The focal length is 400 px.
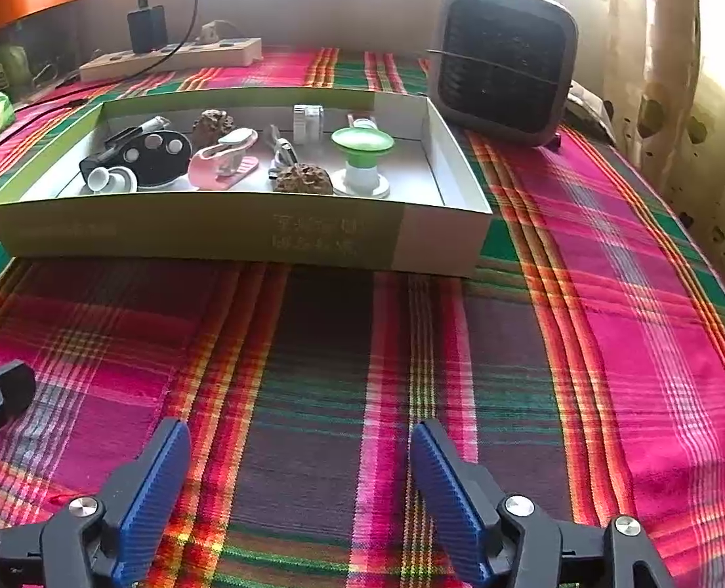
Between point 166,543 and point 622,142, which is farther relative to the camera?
point 622,142

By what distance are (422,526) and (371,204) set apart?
113 mm

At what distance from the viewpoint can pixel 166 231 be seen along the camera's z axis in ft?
0.509

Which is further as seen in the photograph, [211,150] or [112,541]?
[211,150]

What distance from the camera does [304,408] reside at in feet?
0.421

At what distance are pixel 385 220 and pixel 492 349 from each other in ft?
0.216

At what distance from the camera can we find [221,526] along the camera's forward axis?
0.316 feet

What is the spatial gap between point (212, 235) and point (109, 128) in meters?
0.190

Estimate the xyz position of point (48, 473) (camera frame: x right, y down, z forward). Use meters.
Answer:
(-0.102, 0.059, 0.093)

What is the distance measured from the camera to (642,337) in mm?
173

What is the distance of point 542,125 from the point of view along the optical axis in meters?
0.285

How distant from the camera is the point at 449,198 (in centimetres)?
21.3

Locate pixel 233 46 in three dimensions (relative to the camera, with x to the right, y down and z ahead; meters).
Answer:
(-0.143, -0.305, 0.407)

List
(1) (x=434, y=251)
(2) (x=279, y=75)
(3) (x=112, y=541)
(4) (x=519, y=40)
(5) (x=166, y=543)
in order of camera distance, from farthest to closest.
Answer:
1. (2) (x=279, y=75)
2. (4) (x=519, y=40)
3. (1) (x=434, y=251)
4. (5) (x=166, y=543)
5. (3) (x=112, y=541)

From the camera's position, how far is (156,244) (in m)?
0.160

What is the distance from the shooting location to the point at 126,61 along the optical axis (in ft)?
1.316

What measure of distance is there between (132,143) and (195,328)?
0.139m

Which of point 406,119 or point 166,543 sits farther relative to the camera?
point 406,119

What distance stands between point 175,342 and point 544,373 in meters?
0.146

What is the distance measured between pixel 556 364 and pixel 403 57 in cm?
52.9

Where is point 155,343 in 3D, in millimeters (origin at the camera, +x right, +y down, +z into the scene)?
(-78, 18, 138)

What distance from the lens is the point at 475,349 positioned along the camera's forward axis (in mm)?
155

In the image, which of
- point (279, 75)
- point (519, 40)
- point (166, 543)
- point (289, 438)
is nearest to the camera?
point (166, 543)
